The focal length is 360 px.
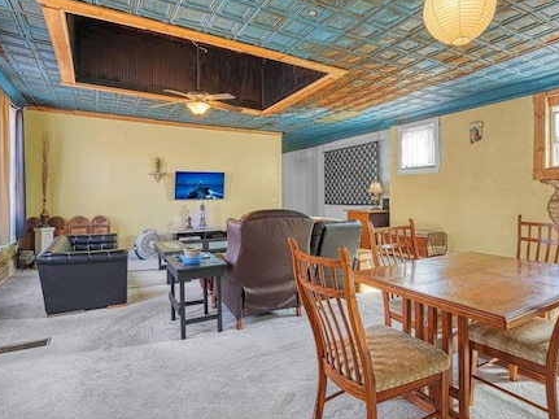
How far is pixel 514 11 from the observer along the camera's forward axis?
116 inches

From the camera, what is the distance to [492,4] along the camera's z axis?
76.1 inches

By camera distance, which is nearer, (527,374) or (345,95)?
(527,374)

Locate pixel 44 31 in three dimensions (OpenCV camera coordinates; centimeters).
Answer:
(-233, -180, 381)

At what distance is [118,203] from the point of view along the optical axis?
7.48 meters

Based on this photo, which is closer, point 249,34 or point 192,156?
point 249,34

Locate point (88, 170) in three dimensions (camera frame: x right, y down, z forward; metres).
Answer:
(-3.62, -0.76, 7.27)

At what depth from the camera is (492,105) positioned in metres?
5.23

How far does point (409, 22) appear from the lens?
324 centimetres

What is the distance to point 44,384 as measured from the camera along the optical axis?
2.46 m

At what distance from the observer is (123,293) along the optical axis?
160 inches

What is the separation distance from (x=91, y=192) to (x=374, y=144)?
5948 millimetres

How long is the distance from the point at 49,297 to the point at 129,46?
332cm

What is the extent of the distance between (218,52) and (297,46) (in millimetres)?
2023

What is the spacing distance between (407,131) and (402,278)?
18.3 ft

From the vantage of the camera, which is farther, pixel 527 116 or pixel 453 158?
pixel 453 158

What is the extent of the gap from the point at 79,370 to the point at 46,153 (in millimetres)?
5595

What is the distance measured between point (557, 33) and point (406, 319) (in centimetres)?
339

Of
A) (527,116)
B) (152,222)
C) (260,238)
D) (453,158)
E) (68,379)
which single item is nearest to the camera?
(68,379)

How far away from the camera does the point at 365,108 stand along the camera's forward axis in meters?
6.34

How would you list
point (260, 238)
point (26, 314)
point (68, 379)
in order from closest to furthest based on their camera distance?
point (68, 379) < point (260, 238) < point (26, 314)

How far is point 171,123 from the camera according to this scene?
7.78 meters

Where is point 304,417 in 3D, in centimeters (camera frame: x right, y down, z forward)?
(14, 112, 195)
